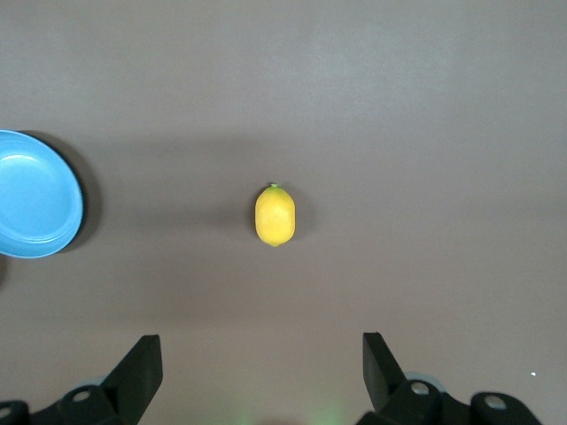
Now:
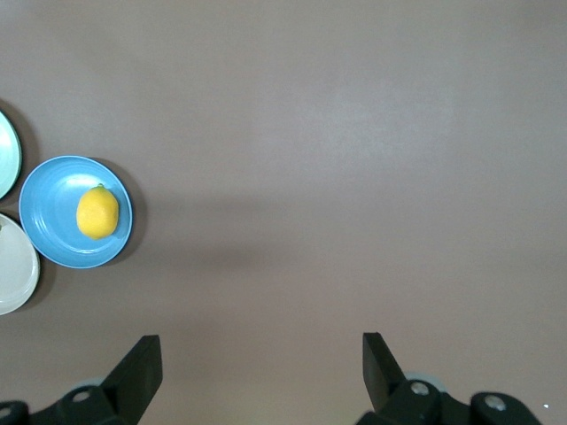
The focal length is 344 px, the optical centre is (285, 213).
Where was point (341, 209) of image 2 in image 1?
[322, 181]
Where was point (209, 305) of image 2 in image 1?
[181, 289]
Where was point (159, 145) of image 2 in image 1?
[106, 114]
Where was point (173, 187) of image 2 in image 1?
[127, 162]
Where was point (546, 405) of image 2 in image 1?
[533, 373]
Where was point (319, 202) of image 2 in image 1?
[296, 174]
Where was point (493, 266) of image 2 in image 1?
[490, 237]
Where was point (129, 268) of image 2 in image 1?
[89, 254]
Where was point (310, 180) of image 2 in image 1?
[285, 149]
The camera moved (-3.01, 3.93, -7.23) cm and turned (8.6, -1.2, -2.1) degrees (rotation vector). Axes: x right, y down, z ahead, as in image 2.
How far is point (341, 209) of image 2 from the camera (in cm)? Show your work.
Match in image 1: (322, 181)
Lens distortion: small
Without the rotation = (322, 181) rotated by (-8.6, 1.2, 2.1) degrees = (329, 234)
Parallax in y = 234 - 209 = 25 px
Pixels from centre = 234 - 213 = 21 px
Depth = (focal length * move down - pixels from centre * move ahead) / parallax = (344 * 3.93 - 21 * (-7.23)) / 25 = (1351.92 - (-151.83)) / 25 = 1503.75 / 25 = 60.1 cm
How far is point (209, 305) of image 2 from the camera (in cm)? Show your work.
Match in image 1: (181, 289)
Lens distortion: small
Without the rotation = (181, 289) rotated by (-8.6, 1.2, 2.1) degrees = (181, 341)
Parallax in y = 341 - 305 = 36 px
Pixels from centre = 341 - 213 = 128 px
Depth = (focal length * move down - pixels from centre * move ahead) / parallax = (344 * 3.93 - 128 * (-7.23)) / 36 = (1351.92 - (-925.44)) / 36 = 2277.36 / 36 = 63.3 cm
